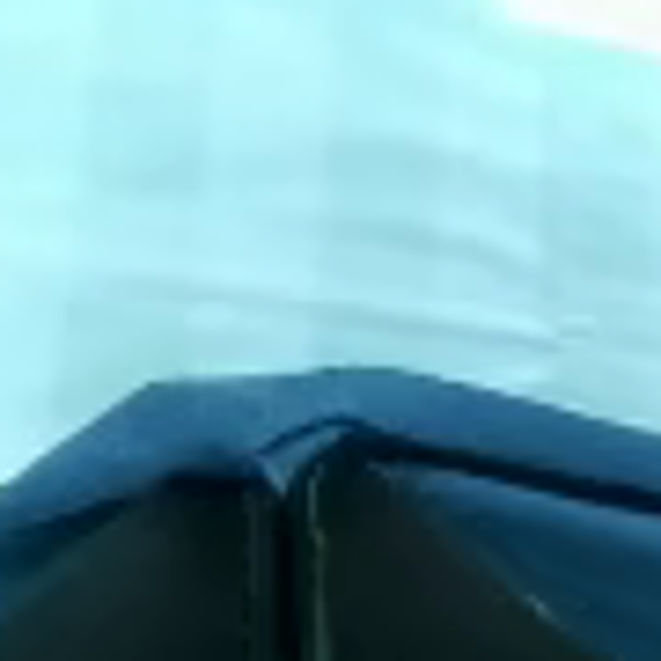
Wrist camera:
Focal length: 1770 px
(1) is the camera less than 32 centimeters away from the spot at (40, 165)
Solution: no
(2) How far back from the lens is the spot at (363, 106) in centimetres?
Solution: 56.6 centimeters
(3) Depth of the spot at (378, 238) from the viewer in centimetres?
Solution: 55.2 centimeters
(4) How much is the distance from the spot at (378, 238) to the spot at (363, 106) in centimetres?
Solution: 4.6 centimeters
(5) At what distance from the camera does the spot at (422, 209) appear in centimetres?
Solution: 56.0 centimeters
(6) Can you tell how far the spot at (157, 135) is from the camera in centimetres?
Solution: 53.9 centimeters
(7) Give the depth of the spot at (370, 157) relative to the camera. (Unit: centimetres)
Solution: 56.0 centimeters
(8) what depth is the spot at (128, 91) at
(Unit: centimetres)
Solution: 54.2 centimeters
